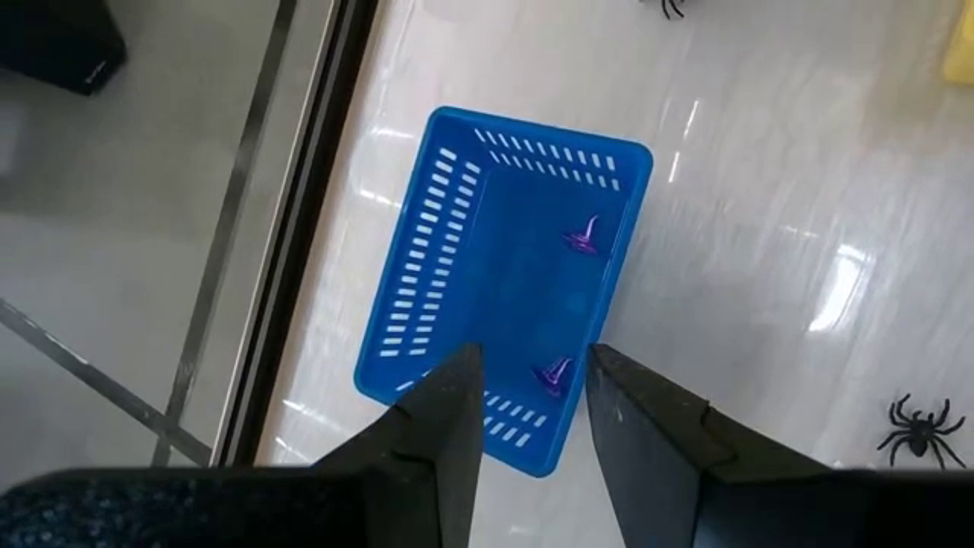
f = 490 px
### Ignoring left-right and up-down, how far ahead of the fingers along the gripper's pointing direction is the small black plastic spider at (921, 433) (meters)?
0.081 m

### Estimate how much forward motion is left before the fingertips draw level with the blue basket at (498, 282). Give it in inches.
6.9 in

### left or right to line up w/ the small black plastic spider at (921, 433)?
right

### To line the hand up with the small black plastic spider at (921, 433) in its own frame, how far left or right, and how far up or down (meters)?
right 0.176 m / down 0.080 m

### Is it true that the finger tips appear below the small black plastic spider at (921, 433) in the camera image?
no

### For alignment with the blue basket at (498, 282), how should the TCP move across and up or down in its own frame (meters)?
left 0.007 m / down 0.045 m

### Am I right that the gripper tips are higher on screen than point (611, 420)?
yes

